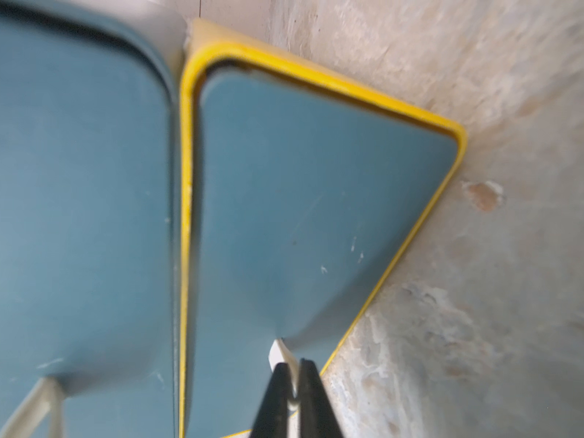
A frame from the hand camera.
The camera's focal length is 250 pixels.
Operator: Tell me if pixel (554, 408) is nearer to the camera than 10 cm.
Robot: Yes
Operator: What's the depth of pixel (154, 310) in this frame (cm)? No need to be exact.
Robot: Approximately 7 cm
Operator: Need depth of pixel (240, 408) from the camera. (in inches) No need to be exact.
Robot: Approximately 5 in
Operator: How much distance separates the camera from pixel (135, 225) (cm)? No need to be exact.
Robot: Approximately 5 cm
